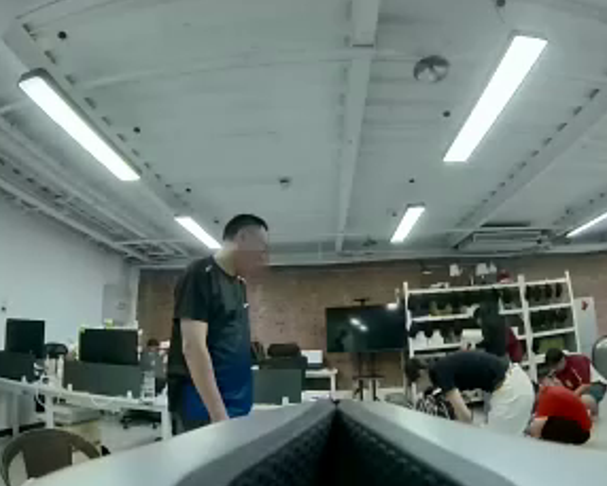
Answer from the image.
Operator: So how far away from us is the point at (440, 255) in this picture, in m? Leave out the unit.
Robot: 4.61
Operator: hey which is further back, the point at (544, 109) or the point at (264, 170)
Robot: point at (264, 170)
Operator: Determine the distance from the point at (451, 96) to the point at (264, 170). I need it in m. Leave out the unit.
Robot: 1.77
